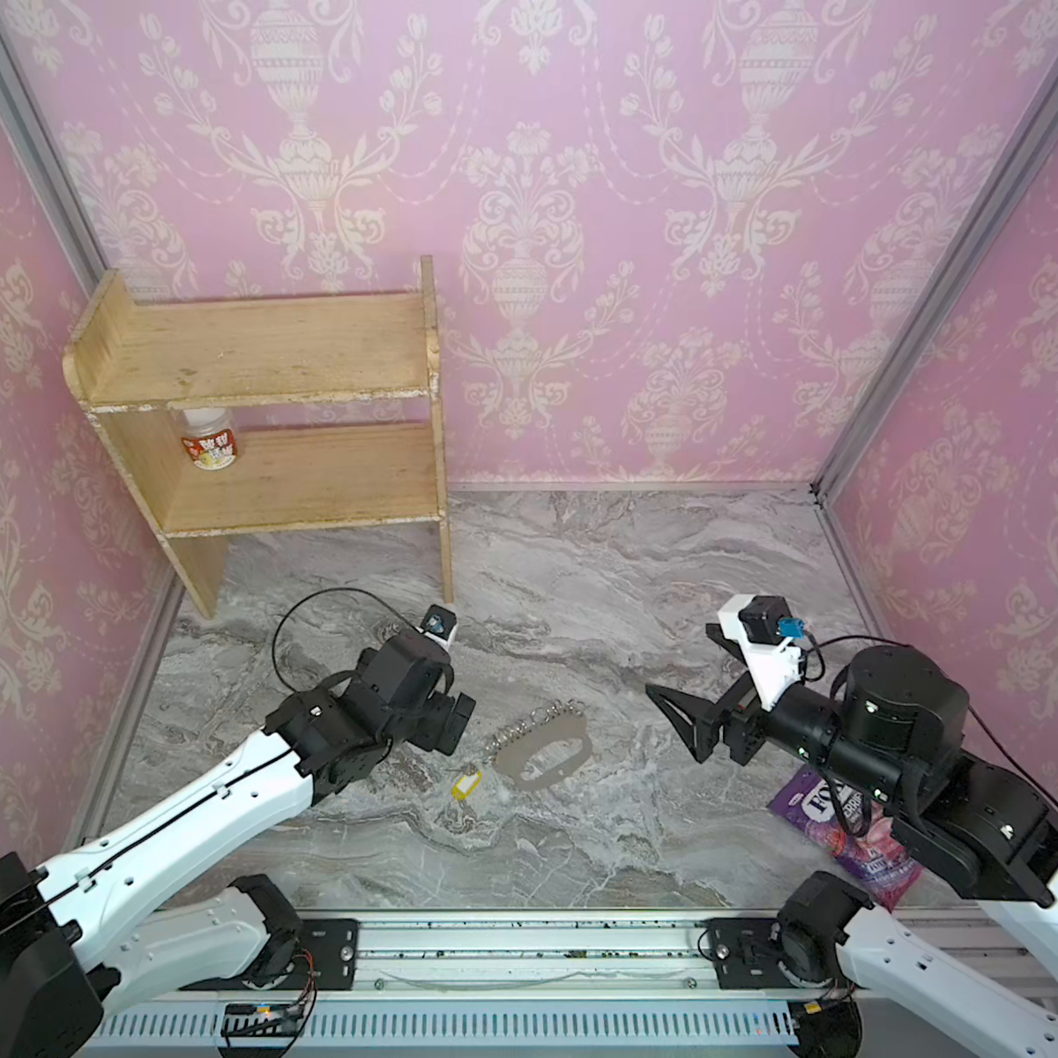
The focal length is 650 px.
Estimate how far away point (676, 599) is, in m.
1.074
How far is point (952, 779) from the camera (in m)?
0.484
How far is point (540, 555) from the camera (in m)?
1.134
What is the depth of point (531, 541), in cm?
115.4
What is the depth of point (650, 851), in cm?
82.1
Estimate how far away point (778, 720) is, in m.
0.544
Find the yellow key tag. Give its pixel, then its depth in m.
(464, 786), 0.872 m
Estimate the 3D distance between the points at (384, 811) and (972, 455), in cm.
94.4
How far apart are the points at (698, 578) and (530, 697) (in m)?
0.369
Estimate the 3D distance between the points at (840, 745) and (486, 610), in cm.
61.5
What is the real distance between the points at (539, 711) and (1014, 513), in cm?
67.4
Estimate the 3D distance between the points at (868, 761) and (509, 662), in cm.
56.1
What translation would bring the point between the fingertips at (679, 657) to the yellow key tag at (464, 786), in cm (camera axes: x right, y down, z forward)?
-21.5, 21.0, 23.2
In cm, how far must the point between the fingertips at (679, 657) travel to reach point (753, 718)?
10.7
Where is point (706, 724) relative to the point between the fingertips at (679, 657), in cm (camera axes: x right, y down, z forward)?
-0.9, 3.9, -10.2
